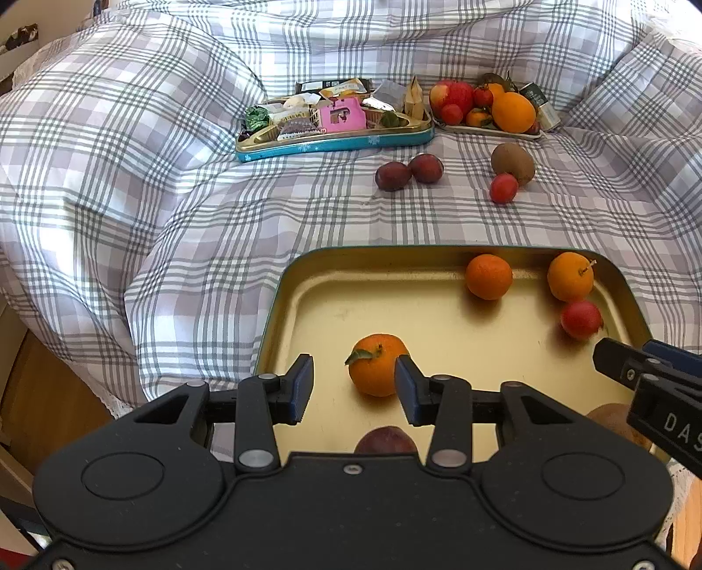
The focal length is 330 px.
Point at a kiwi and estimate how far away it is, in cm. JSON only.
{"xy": [513, 163], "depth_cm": 34.0}
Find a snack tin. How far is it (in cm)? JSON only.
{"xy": [334, 140], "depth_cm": 42.8}
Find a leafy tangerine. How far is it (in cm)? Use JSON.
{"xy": [376, 365], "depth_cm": 20.3}
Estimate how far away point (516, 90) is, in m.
0.448
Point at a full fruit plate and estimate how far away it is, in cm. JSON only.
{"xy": [487, 130], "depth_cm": 43.9}
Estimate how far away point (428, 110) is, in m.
0.474
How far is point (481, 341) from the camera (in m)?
0.240
